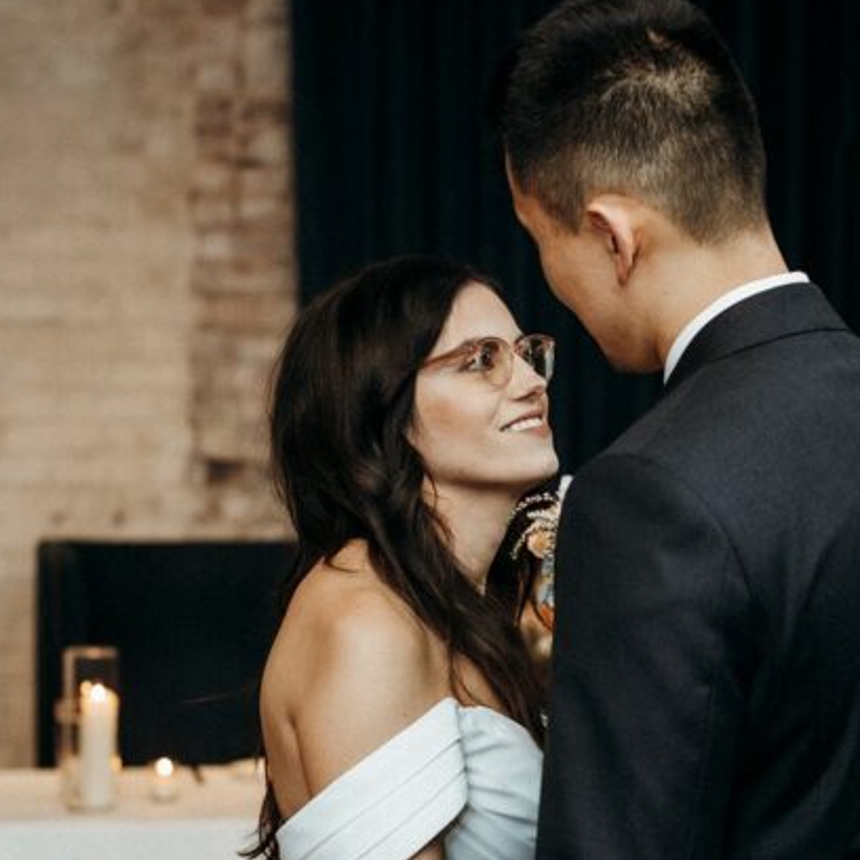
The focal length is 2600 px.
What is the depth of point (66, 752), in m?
4.40
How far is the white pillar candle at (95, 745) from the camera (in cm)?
430.1
